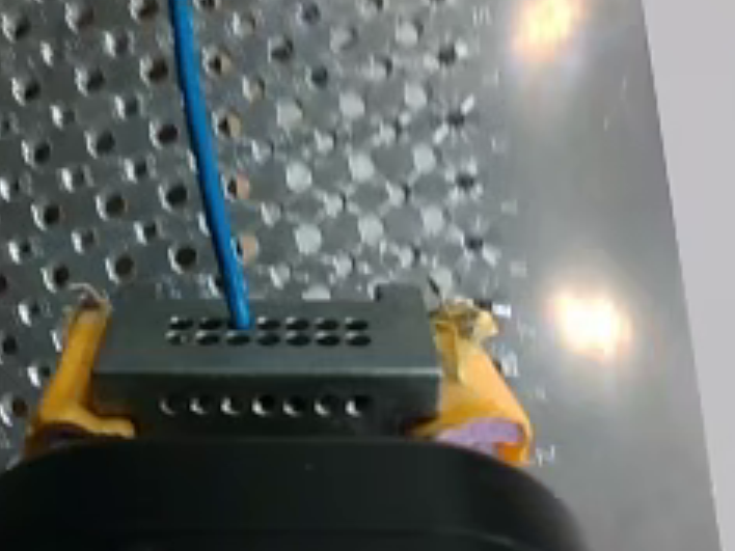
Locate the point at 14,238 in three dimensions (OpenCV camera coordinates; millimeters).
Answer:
(-112, -12, 287)

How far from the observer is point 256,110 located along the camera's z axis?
296 millimetres

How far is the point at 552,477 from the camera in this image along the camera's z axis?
0.301 meters

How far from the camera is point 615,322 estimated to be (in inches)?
12.00

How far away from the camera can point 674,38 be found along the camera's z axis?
0.322 m

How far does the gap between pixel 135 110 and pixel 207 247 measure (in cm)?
5.0

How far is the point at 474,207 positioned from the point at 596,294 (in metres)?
0.047

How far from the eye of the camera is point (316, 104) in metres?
0.298

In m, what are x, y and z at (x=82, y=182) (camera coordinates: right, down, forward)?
(-0.091, -0.030, 0.291)

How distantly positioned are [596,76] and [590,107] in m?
0.010

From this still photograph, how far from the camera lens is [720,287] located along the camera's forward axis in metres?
0.325

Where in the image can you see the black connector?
(260,347)

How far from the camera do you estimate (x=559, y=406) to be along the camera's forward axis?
0.302 m

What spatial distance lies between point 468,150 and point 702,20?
0.092 metres

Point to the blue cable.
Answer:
[200,101]

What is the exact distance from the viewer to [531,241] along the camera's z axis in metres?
0.303
